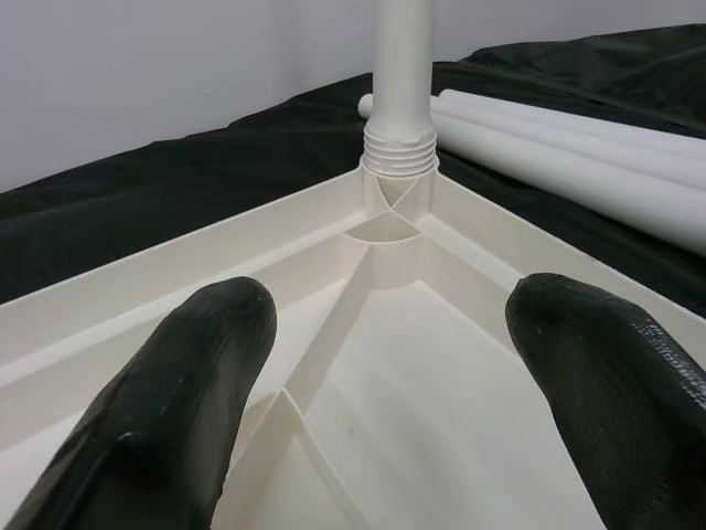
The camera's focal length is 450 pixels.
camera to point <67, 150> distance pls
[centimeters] 42.2 cm
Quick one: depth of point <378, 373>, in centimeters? 26.2 cm
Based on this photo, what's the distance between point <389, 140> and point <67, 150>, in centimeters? 31.7 cm
